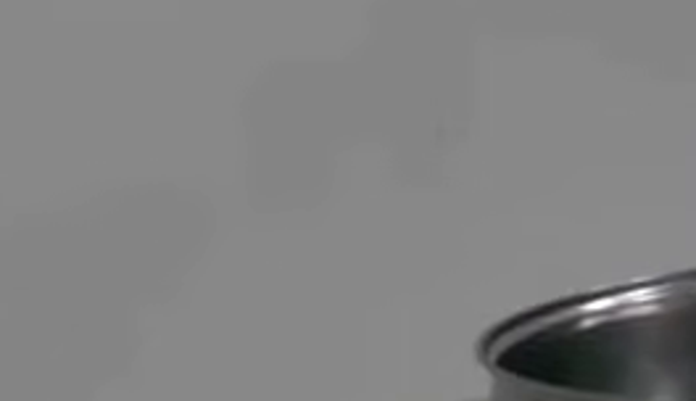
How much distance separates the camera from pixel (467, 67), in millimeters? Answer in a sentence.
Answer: The estimated depth of pixel (467, 67) from the camera is 677 mm.
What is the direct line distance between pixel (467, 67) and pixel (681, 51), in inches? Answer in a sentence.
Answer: Pixel (467, 67) and pixel (681, 51) sit about 6.0 in from each other.
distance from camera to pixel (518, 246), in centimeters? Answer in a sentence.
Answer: The z-distance from the camera to pixel (518, 246) is 68.2 cm.
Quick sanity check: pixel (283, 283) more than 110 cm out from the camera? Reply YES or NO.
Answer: NO
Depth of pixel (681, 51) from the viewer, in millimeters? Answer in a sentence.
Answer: The estimated depth of pixel (681, 51) from the camera is 692 mm.
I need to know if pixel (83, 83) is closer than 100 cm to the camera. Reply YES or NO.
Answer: YES
